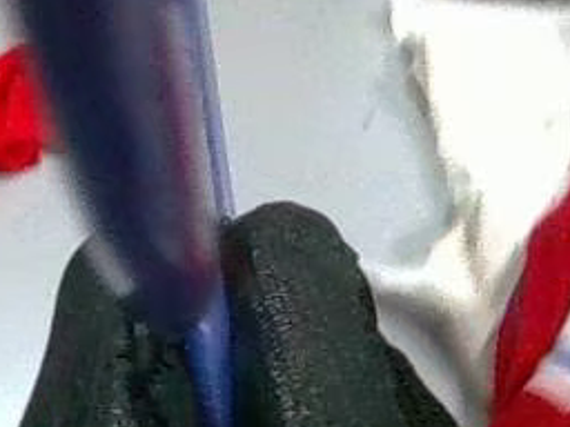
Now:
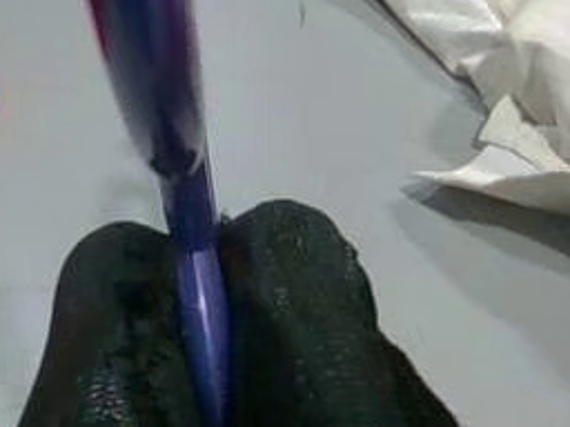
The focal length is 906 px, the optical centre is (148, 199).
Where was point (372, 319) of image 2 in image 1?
on the gripper
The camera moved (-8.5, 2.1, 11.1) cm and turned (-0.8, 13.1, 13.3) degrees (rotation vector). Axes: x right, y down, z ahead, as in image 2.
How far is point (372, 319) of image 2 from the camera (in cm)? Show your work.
Match in image 1: it moves with the camera, so can't triangulate
Estimated depth: about 7.5 cm
